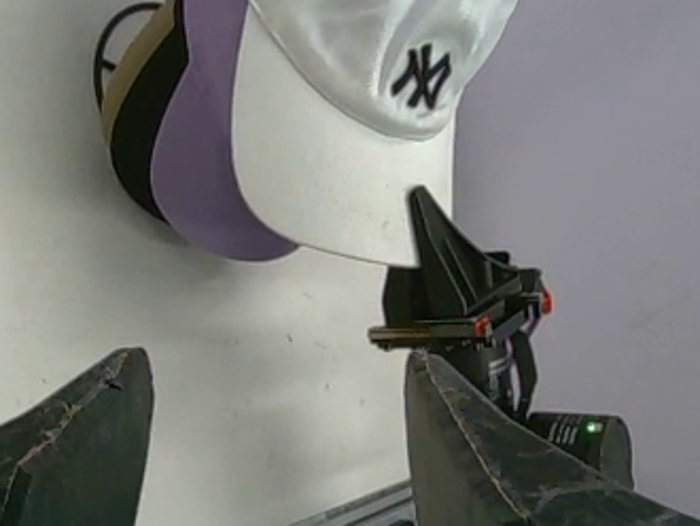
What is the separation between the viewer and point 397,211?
1.614 ft

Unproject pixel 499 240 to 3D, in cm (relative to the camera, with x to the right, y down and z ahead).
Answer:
(16.7, -2.5, 94.8)

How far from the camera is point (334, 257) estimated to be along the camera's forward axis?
0.772m

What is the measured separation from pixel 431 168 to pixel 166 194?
0.565 ft

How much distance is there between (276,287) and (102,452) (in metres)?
0.594

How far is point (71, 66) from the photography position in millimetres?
566

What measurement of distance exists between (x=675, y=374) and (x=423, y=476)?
0.783m

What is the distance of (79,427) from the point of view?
0.103 metres

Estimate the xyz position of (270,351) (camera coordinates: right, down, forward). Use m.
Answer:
(-0.066, 0.073, 0.687)

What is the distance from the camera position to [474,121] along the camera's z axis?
964 millimetres

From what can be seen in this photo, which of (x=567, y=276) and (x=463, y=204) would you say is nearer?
(x=567, y=276)

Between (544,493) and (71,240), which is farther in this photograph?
(71,240)

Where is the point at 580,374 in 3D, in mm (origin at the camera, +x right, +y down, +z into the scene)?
(243, 118, 893)

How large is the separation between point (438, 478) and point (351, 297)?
675mm

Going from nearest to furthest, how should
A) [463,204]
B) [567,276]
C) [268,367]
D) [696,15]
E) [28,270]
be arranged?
[28,270] < [268,367] < [696,15] < [567,276] < [463,204]

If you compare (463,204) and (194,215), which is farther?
(463,204)

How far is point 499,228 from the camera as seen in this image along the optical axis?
94.6cm

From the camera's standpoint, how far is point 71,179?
556mm

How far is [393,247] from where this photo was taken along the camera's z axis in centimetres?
49.0

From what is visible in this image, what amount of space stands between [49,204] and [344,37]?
0.752 ft

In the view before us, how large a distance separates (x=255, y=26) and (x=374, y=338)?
0.666 ft

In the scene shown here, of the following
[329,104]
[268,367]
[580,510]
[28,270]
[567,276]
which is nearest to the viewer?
[580,510]

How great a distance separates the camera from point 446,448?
0.101m
